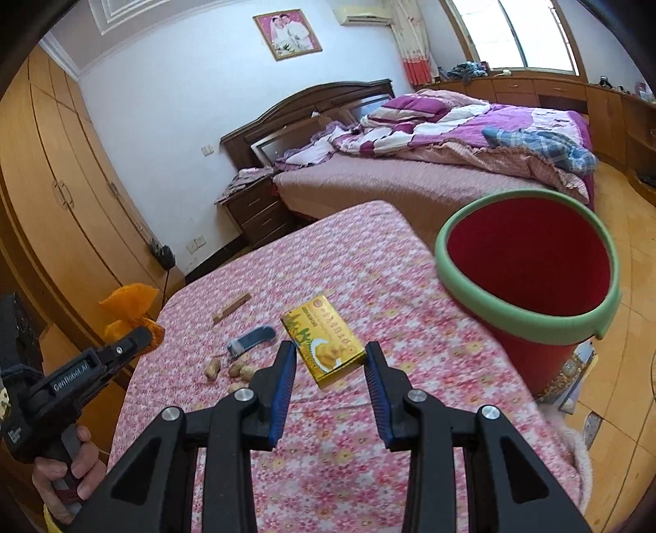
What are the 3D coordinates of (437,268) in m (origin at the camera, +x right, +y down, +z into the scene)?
(0.119, -0.018, 0.259)

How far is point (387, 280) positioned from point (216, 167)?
2.098 metres

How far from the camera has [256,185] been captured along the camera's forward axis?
1757mm

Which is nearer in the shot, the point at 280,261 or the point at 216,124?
the point at 280,261

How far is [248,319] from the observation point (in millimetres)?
350

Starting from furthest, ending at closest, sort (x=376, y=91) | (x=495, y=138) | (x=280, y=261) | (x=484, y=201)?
(x=376, y=91), (x=495, y=138), (x=280, y=261), (x=484, y=201)

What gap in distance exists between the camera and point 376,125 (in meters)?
1.541

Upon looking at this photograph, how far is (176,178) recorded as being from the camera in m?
1.678

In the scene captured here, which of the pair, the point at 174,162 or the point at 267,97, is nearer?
the point at 174,162

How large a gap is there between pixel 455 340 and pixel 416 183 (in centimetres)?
72.4

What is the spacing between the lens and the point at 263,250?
20.11 inches

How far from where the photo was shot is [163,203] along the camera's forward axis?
169.1 cm

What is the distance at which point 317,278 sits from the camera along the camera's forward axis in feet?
1.170

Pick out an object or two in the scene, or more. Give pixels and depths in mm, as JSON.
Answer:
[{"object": "yellow box", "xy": [324, 340], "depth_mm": 117}]

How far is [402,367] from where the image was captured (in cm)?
20.1

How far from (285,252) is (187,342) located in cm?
24.1

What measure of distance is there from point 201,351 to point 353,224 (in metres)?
0.331

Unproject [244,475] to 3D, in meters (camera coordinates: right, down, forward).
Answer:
(-0.020, 0.046, 0.045)
